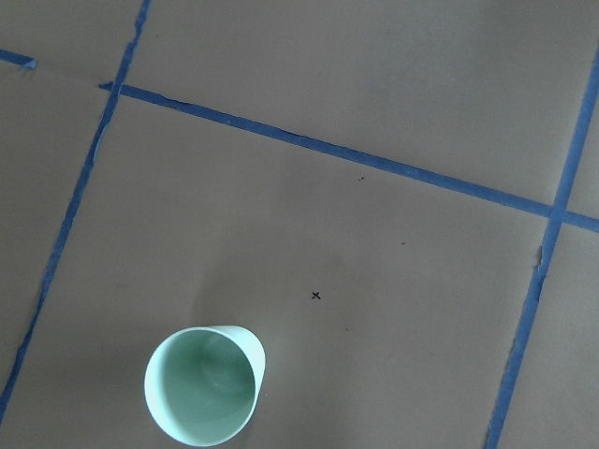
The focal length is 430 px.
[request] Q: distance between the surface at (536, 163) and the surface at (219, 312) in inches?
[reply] 11.4 inches
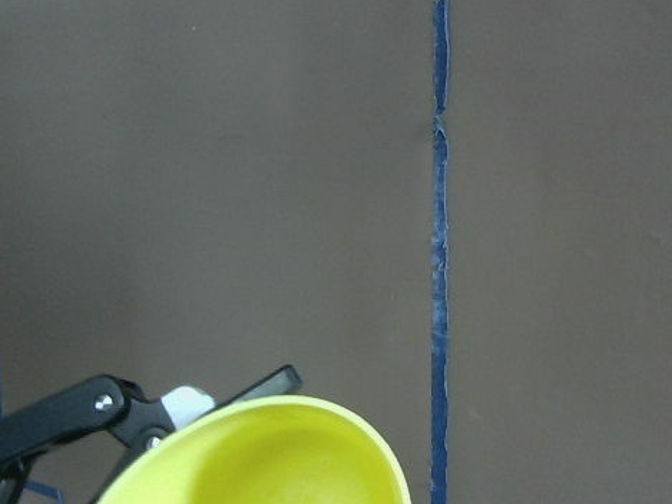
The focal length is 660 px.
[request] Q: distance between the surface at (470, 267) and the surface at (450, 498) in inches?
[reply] 5.3 inches
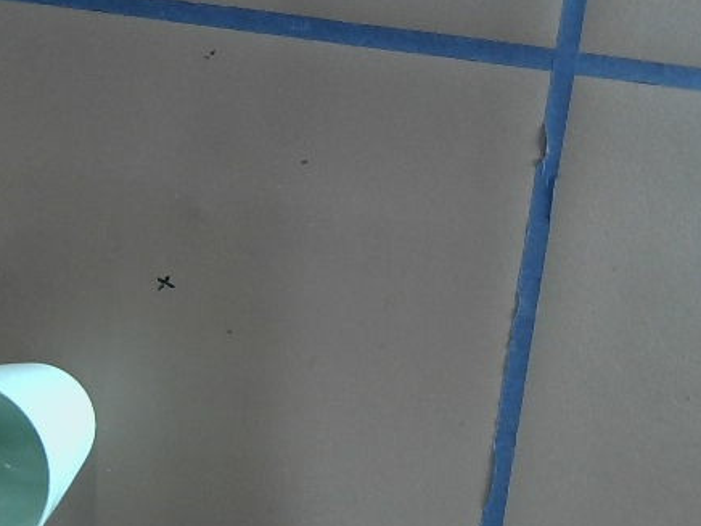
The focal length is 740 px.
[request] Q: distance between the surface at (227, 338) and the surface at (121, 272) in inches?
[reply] 2.3 inches
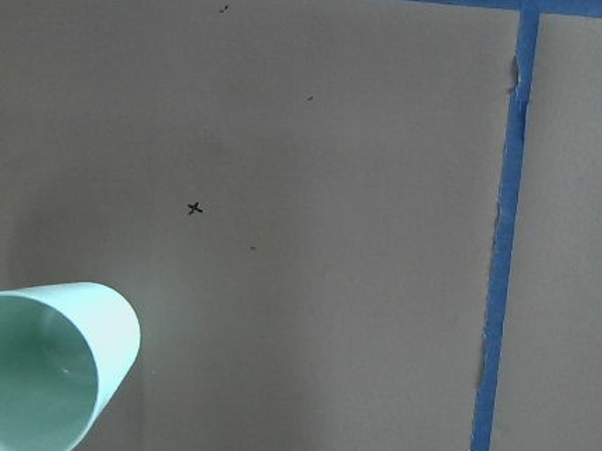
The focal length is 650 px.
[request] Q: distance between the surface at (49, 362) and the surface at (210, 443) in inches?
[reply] 3.8 inches
